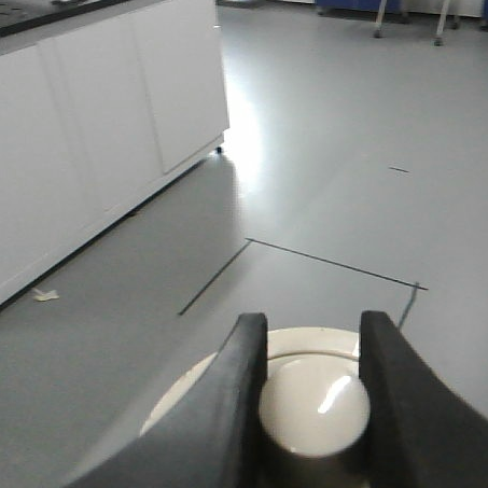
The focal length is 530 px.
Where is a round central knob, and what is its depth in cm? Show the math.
Pixel: (315, 402)
Edges: (270, 436), (357, 378)
Apparent size = sqrt((357 - 270)^2 + (436 - 378)^2) = 105 px
Physical size ≈ 2.0 cm
Depth = focal length * physical size / apparent size = 530 * 2.0 / 105 = 10.1 cm
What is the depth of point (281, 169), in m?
2.371
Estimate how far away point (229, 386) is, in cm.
8.8
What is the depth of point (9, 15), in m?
1.426
